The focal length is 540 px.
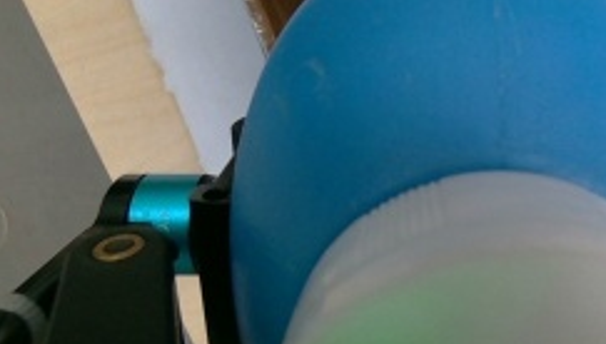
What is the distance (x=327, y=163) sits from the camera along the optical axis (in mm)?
86

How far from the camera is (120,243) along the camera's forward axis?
0.300 ft

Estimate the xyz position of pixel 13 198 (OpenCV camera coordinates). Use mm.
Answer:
(-617, 53, 1280)

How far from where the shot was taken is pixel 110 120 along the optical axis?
1.428 ft

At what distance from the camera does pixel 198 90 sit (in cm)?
40.6

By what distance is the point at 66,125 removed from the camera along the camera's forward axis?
120.0cm

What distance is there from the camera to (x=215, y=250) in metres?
0.104

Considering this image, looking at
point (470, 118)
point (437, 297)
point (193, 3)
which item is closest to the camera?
point (437, 297)

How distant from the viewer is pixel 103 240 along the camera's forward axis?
0.304 feet

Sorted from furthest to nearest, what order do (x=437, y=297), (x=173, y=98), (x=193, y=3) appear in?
1. (x=173, y=98)
2. (x=193, y=3)
3. (x=437, y=297)

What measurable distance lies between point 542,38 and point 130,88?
0.382 metres

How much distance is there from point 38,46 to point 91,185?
30.2 centimetres

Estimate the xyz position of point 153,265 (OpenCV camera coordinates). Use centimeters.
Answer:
(-2.2, 1.4, 8.6)

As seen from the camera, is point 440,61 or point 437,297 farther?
point 440,61

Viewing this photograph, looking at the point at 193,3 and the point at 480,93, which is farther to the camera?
the point at 193,3

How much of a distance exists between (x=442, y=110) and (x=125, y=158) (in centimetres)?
39.4

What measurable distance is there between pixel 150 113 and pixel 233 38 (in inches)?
3.51

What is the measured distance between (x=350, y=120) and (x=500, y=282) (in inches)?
1.45

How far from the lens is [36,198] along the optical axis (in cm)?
127.0

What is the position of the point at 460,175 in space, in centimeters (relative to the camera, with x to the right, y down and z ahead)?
(2.3, 0.1, 7.8)

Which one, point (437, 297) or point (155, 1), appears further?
point (155, 1)

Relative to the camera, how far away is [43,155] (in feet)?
4.042

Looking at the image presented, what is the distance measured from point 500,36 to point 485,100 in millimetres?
11
